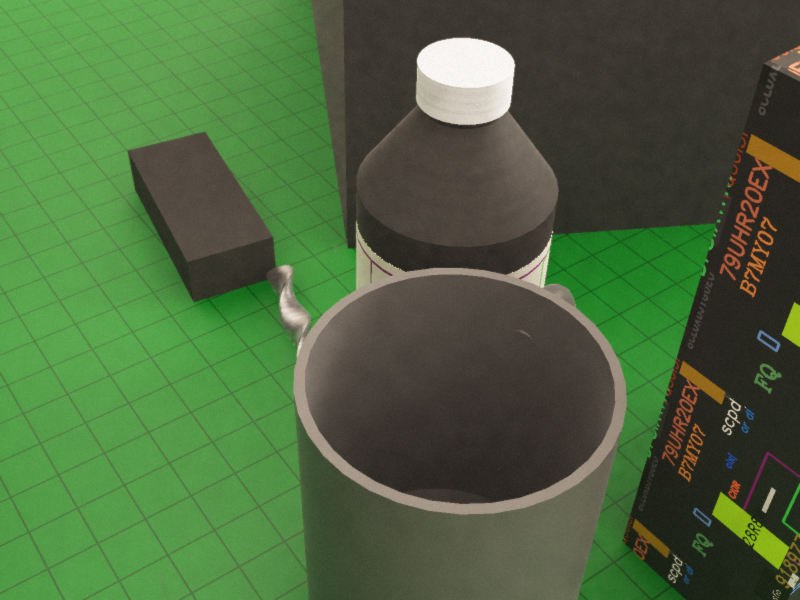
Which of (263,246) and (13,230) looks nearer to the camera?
(263,246)

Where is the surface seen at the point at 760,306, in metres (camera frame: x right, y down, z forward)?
(0.094, 0.002, 0.266)

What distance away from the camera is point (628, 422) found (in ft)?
1.34

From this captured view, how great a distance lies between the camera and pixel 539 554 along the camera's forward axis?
26.2 cm

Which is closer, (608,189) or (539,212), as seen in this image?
(539,212)

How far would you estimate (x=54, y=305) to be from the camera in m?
0.45

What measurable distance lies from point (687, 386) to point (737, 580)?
69mm

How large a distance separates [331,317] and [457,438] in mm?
88

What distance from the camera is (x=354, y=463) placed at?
34.6 cm

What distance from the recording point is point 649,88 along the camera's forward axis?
444mm

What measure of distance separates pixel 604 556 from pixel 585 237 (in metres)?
0.18

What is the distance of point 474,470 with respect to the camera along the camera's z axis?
36.6 centimetres

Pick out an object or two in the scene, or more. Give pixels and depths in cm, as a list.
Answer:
- mug [454, 431]: 35.4 cm

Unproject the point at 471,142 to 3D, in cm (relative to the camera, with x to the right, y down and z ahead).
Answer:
(2.2, -4.9, 31.8)

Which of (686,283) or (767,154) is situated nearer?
(767,154)

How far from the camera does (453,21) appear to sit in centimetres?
40.9

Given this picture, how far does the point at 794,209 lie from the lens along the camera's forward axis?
24.5 centimetres

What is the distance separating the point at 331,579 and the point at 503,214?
12.3 cm
